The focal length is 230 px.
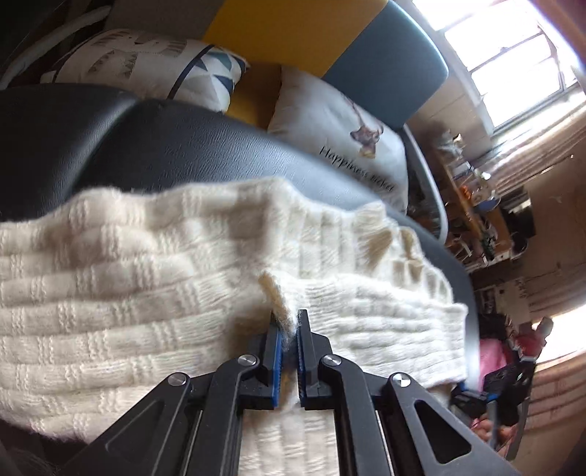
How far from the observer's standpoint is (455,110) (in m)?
0.79

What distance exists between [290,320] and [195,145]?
15.0 cm

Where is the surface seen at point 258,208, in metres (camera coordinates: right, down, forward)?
(-0.020, -0.032, 0.152)

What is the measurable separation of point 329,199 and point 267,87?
53.5 cm

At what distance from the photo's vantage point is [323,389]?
6.9 centimetres

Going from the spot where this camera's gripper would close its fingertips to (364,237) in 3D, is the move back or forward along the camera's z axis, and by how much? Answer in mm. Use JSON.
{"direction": "forward", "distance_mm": 70}

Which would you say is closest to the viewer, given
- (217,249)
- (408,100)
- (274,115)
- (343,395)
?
(343,395)

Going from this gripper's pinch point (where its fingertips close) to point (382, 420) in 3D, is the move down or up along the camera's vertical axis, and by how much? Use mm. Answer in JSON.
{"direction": "down", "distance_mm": 23}

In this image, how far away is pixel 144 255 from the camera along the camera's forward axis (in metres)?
0.11

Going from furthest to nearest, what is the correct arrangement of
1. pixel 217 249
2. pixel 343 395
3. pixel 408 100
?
pixel 408 100, pixel 217 249, pixel 343 395

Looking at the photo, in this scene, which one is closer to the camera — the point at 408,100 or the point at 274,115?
the point at 274,115

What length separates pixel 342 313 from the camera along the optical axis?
0.14m

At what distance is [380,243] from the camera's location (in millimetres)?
206

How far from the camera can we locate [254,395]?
64 millimetres

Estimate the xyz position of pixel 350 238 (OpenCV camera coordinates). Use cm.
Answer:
(5.5, -1.5, 19.2)

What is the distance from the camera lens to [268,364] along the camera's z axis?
77 mm

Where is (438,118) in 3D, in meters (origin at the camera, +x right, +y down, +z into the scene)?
(0.823, -0.749, 0.860)

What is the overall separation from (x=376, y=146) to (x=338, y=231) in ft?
1.65

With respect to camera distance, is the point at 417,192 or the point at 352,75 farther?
the point at 417,192

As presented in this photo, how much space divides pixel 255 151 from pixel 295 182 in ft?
0.15

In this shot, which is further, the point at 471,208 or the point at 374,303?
the point at 471,208

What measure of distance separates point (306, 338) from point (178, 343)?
70 millimetres

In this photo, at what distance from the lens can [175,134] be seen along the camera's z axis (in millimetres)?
147

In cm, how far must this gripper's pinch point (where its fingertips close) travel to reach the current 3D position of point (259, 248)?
4.3

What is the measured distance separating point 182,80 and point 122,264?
14.88 inches

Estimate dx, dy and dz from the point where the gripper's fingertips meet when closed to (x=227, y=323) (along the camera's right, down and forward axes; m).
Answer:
(-0.034, 0.004, -0.010)

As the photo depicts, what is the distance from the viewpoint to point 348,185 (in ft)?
0.84
